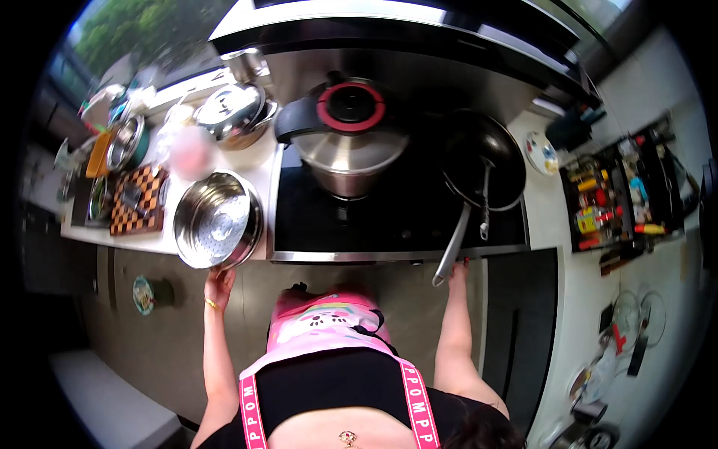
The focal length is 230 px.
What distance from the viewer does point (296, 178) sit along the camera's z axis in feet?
2.164

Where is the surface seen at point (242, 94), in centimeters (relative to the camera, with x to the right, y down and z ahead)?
(-38.8, -37.8, 55.5)

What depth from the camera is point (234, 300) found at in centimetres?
116.4

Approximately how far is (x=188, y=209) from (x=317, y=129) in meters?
0.408

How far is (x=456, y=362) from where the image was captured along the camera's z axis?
11.79 inches

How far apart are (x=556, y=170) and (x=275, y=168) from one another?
1072mm

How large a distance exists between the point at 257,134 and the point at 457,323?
29.63 inches

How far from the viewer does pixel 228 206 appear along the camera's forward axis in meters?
0.524

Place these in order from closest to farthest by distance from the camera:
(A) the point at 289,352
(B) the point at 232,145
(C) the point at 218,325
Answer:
(A) the point at 289,352 → (C) the point at 218,325 → (B) the point at 232,145

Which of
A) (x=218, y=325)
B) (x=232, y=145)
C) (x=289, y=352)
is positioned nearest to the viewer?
(x=289, y=352)

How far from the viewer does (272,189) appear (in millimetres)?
639

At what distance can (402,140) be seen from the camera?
429 mm

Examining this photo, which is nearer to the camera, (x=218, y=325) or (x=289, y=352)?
(x=289, y=352)

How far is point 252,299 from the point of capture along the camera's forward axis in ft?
3.841

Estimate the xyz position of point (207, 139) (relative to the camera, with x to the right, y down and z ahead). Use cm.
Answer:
(-49.5, -23.9, 54.6)

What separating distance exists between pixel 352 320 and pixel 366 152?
1.187ft

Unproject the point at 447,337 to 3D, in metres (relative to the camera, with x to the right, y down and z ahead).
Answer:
(0.168, 0.256, 0.423)

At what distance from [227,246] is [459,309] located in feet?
1.902

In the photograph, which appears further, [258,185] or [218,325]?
[258,185]

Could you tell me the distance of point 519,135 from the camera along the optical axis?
0.743 metres

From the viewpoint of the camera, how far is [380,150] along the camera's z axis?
46.4cm

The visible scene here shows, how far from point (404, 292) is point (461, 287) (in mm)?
676
